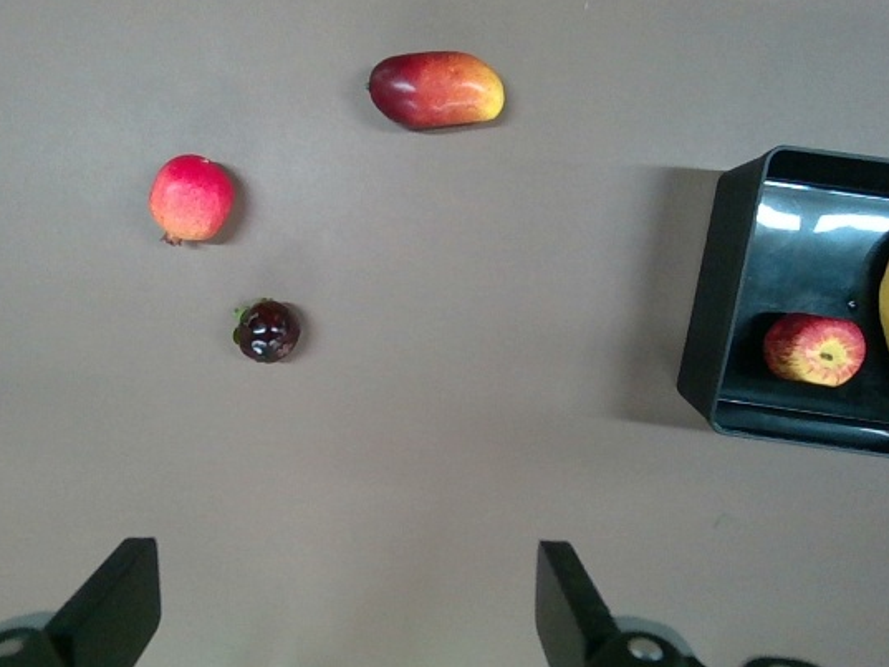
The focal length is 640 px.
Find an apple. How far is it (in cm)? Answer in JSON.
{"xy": [815, 350], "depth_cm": 56.7}
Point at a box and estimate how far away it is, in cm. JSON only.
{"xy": [717, 325], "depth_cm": 55.6}
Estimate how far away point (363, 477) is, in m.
0.674
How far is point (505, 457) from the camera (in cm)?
66.1
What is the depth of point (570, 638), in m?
0.122
